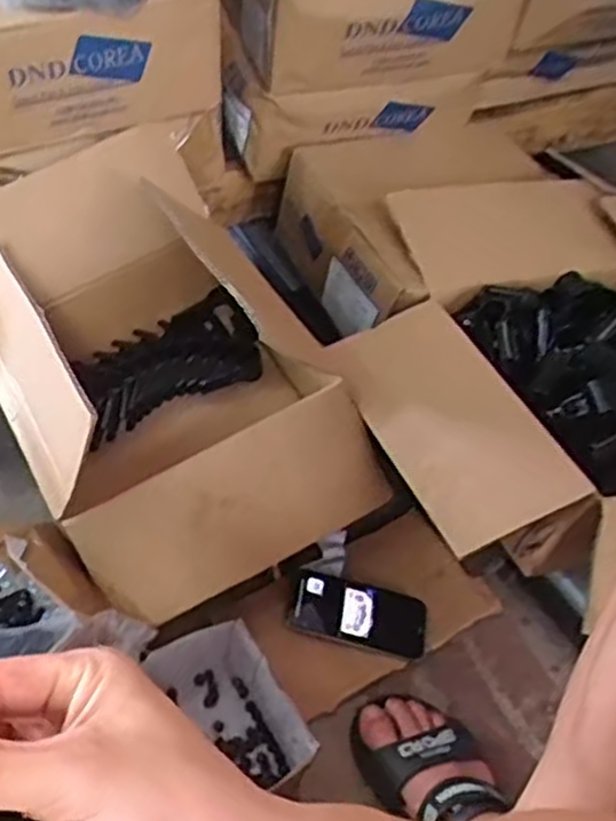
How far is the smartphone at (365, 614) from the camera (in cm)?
83.3
